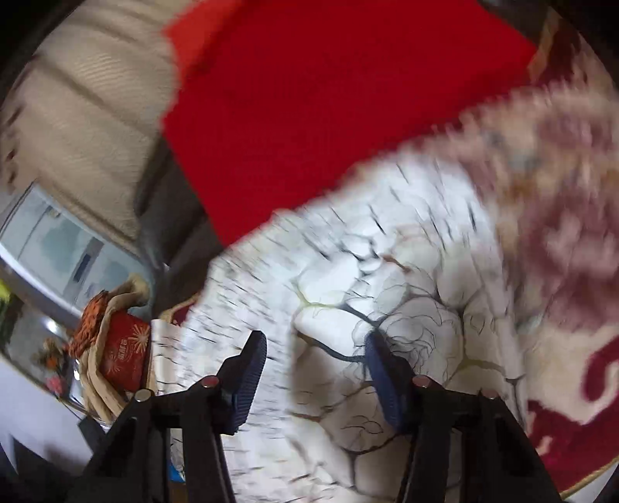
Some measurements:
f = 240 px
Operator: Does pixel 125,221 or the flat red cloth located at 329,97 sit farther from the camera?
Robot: Pixel 125,221.
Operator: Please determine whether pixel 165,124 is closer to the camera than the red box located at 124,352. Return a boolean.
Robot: True
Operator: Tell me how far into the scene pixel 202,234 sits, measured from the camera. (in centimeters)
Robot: 63.5 cm.
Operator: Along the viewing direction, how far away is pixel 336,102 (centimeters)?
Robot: 35.3 cm.
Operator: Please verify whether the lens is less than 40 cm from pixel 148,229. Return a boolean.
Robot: False
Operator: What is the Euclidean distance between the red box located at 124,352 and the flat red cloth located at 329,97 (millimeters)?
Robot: 1053 mm.
